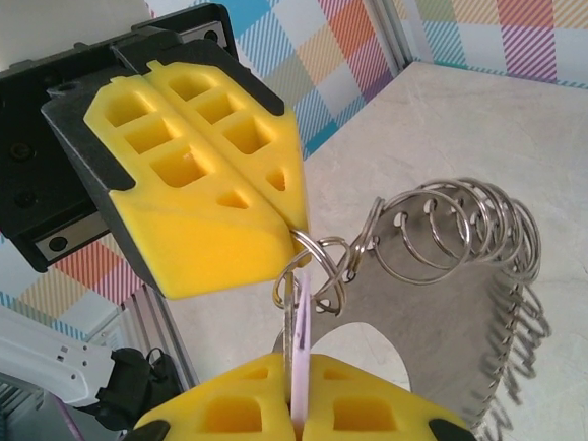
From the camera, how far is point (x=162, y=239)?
Around 8.8 centimeters.
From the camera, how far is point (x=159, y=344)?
Around 68.8 centimeters.
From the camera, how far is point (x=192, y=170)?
Around 9.5 centimeters.
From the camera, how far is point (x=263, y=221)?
Around 8.4 centimeters.
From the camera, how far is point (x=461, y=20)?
Around 69.4 centimeters.
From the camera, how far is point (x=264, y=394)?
Around 7.1 centimeters.
